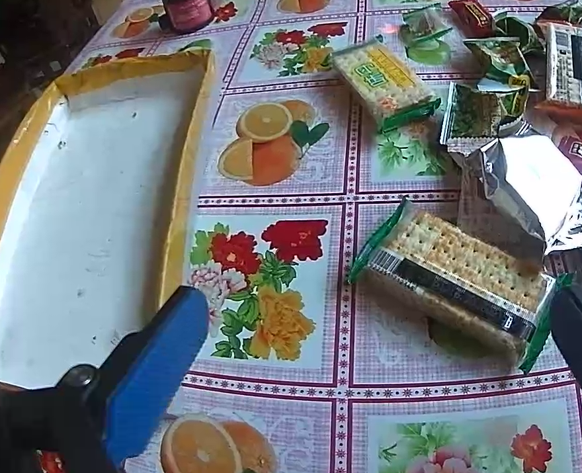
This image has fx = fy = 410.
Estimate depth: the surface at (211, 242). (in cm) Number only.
26.0

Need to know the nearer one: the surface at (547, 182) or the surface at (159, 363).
surface at (159, 363)

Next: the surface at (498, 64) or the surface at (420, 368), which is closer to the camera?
surface at (420, 368)

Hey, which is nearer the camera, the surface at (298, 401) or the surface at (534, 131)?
surface at (298, 401)

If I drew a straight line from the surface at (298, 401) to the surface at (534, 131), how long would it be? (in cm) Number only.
23.8

